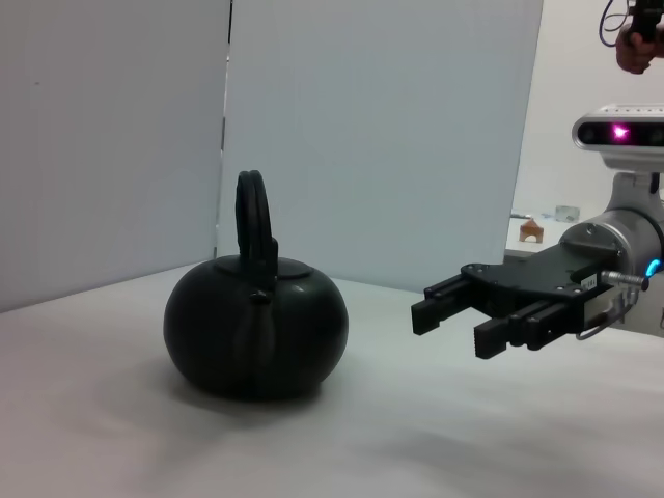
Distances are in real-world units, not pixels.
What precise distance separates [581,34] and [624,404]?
6.231ft

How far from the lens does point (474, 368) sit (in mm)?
542

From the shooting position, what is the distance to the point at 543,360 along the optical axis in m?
0.58

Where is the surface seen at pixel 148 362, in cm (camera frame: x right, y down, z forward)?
(-13.5, 8.6, 48.8)

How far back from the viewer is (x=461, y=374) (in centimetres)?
52.4

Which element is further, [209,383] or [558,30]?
[558,30]

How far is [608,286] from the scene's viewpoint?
0.37 m

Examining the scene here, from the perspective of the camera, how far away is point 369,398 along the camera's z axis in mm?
456

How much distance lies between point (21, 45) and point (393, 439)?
446mm

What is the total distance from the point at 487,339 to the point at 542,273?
0.213ft

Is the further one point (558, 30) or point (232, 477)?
point (558, 30)

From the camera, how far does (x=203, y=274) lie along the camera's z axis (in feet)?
1.42

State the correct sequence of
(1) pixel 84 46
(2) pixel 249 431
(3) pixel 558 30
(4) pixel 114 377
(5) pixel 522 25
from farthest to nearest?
1. (3) pixel 558 30
2. (5) pixel 522 25
3. (1) pixel 84 46
4. (4) pixel 114 377
5. (2) pixel 249 431

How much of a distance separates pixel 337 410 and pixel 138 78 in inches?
17.51

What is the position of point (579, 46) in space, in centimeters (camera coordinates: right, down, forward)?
(83.3, -67.3, 209.0)

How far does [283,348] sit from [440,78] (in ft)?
1.57

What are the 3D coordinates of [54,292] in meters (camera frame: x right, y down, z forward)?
(-0.266, 0.040, 0.628)

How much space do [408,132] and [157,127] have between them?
0.30 meters

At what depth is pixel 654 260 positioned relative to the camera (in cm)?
40.8

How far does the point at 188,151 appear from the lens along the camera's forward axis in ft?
2.62

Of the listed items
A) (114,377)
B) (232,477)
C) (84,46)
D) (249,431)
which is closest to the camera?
(232,477)

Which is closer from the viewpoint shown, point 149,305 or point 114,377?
point 114,377

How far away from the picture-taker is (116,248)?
70.1cm
